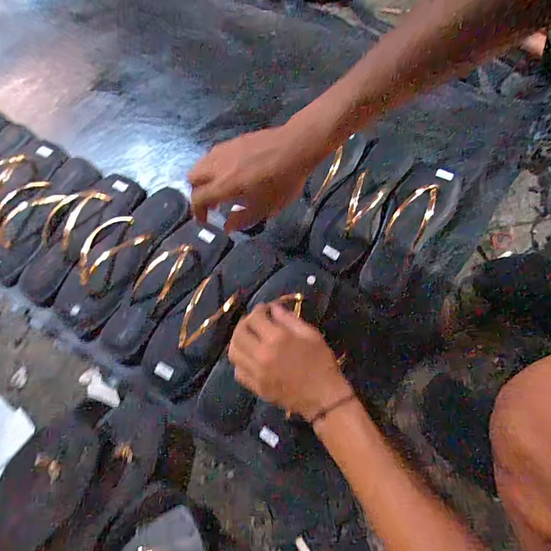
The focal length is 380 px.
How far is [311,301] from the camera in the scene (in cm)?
57.4

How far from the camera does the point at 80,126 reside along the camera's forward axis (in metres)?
0.71

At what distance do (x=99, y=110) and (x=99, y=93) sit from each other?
4.2 cm

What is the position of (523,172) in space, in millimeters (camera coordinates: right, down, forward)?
(386, -159, 583)

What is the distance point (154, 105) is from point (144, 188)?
166 mm

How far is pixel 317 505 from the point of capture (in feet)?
1.61

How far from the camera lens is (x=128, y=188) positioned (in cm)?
61.9

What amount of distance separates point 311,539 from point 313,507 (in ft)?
0.12

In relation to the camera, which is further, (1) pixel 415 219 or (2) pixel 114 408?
(1) pixel 415 219

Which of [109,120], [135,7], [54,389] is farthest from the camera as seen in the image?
[135,7]

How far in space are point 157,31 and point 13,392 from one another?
71.8 cm

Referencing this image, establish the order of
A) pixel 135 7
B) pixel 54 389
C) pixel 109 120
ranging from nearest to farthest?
1. pixel 54 389
2. pixel 109 120
3. pixel 135 7

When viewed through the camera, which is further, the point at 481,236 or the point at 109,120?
the point at 109,120

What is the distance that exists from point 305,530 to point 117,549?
0.23m

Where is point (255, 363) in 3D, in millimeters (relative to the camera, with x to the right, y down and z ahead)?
(-20, 90, 384)

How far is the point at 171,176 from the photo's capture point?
63.0 cm

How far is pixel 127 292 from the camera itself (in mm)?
562

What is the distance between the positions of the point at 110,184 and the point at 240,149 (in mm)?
232

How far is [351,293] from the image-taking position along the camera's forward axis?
1.904 ft

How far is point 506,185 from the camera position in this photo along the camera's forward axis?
0.59 m

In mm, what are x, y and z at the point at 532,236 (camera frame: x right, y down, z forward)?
(391, -60, 572)

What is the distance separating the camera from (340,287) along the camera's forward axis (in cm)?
58.0

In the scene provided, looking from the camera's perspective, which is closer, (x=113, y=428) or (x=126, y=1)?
(x=113, y=428)
